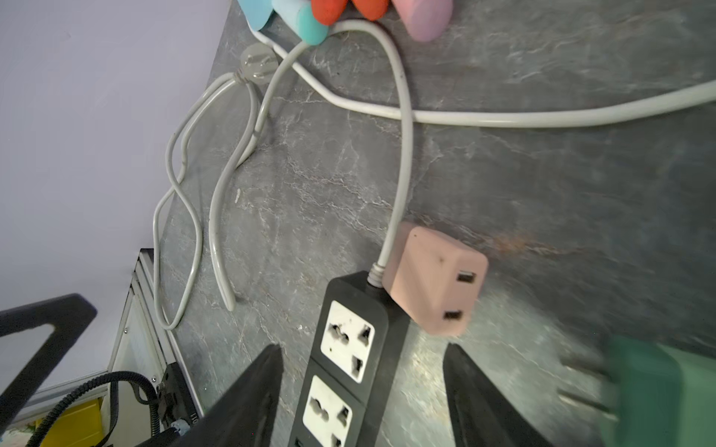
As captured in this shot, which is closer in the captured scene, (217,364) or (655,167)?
(655,167)

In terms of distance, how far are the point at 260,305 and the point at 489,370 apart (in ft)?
0.685

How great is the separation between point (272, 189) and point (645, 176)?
0.261 metres

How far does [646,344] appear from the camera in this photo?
10.0cm

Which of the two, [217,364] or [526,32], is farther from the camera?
[217,364]

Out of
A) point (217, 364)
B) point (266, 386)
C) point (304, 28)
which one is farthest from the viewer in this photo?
point (217, 364)

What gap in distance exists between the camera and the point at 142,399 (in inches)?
13.32

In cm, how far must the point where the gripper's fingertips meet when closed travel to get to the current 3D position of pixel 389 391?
9.5

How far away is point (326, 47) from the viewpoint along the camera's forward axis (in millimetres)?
226

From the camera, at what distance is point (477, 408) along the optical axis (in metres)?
0.067

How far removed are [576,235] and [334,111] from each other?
0.183 m

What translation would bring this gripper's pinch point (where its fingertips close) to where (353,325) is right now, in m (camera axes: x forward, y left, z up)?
(0.057, 0.003, -0.011)

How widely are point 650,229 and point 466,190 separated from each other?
7.7 cm

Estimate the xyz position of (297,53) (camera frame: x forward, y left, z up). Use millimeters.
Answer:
(223, 57, 135)

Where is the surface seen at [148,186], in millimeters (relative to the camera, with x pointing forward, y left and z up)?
(428, 363, 46)

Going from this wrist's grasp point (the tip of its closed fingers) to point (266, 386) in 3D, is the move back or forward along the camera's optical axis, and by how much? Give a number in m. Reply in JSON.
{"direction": "back", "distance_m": 0.018}

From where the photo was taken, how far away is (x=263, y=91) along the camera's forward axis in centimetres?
27.9

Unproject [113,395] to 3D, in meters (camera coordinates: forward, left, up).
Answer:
(0.312, 0.307, -0.209)

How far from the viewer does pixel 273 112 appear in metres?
0.264

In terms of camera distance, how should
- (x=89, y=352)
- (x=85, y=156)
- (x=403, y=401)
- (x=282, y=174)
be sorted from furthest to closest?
(x=89, y=352)
(x=85, y=156)
(x=282, y=174)
(x=403, y=401)

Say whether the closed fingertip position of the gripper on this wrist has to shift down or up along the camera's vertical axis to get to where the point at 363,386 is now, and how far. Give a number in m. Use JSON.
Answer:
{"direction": "down", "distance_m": 0.042}

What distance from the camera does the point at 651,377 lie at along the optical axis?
0.281ft

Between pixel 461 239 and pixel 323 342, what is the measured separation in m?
0.107

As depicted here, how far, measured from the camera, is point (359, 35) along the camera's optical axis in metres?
0.205

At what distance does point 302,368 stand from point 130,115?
1.372 ft

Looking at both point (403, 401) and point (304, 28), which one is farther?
point (304, 28)

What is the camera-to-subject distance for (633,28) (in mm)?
114
